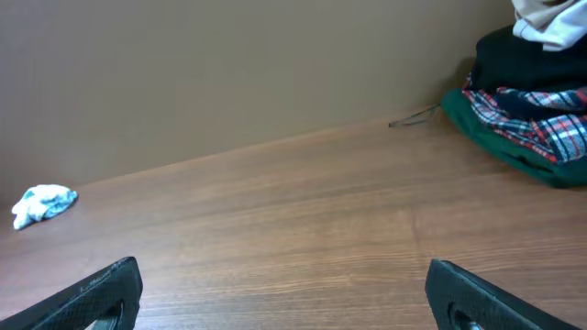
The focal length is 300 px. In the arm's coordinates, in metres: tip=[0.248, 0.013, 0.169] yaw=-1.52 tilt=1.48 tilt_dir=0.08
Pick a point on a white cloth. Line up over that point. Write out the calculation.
White cloth: at (561, 33)
Where the gripper would land: below the image
Error right in the image ~ 0.274 m
Error up in the image ~ 0.264 m
Image right, in the arm's axes = (cos(yaw), sin(yaw)) = (cos(-1.52), sin(-1.52)) = (0.051, -0.999)
Image up, in the arm's axes = (-sin(yaw), cos(yaw)) = (0.999, 0.051)
Move = error right * image right + error up * image up = 0.274 * (0.051, -0.999) + 0.264 * (0.999, 0.051) = (0.278, -0.260) m
Target = tip + move = (0.248, 0.013) + (0.278, -0.260) = (0.526, -0.247) m
Length of the move = sqrt(0.278**2 + (-0.260)**2) = 0.381 m
Lined up before the move (within 0.02 m)? 0.381 >= 0.02, so no
